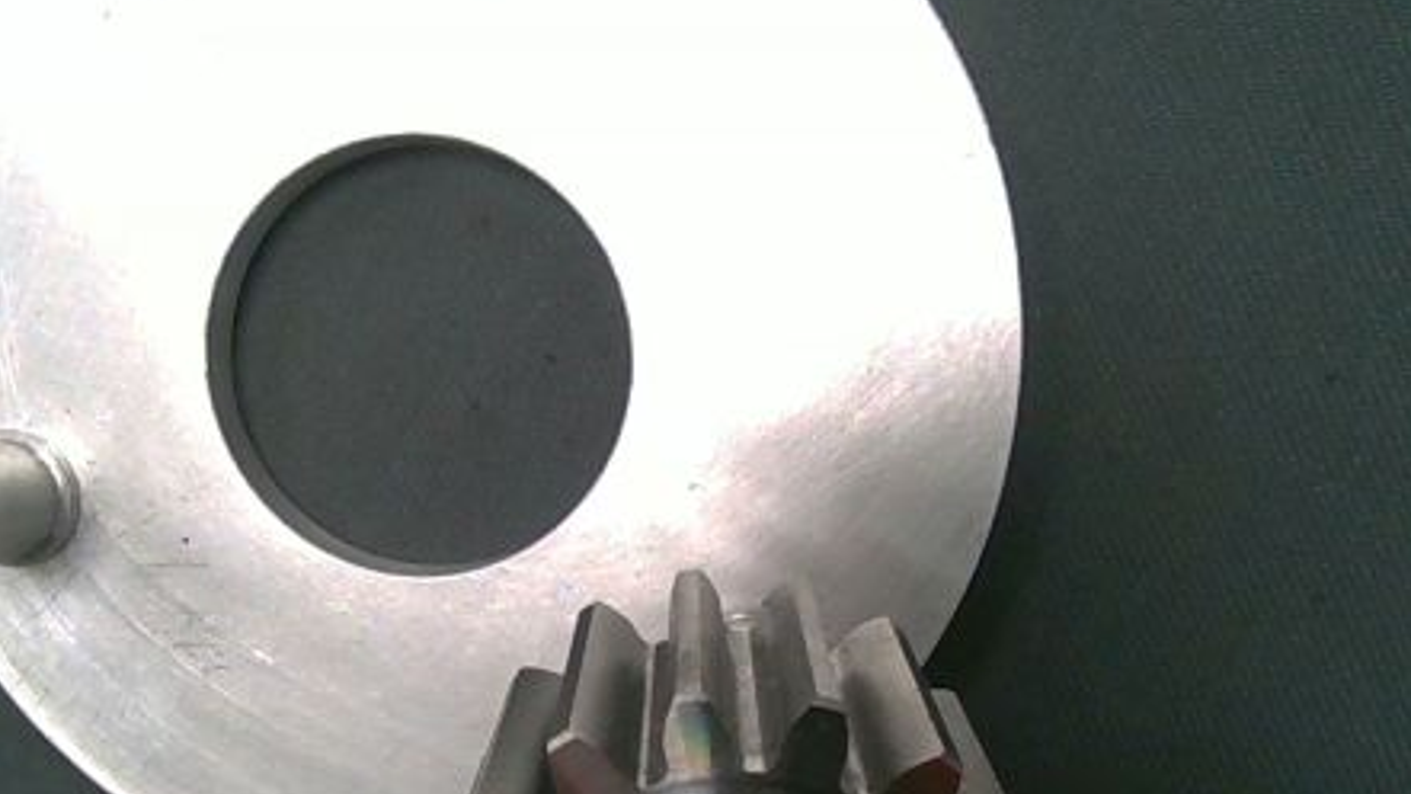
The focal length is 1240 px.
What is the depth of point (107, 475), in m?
0.145
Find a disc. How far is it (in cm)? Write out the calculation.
Location: (228, 1)
Endpoints: (27, 431), (951, 51)
Size in the image = √((951 − 27)² + (431 − 51)²) = 999 px
Physical size ≈ 11.2 cm
Distance from the camera = focal length × physical size ÷ size in the image = 1240 × 11.2 ÷ 999 = 13.9 cm
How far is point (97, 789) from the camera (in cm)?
16.0
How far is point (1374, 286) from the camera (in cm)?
13.4
